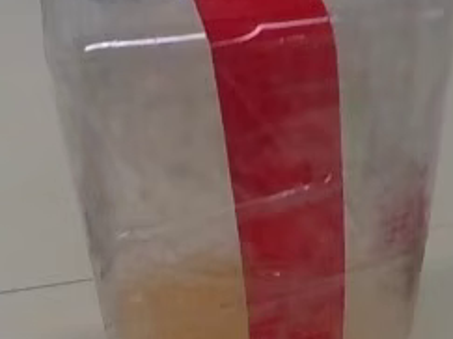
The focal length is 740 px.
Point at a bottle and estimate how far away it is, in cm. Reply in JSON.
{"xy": [247, 21], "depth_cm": 7.1}
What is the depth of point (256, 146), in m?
0.076
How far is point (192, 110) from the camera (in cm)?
7.4
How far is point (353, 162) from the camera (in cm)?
7.8
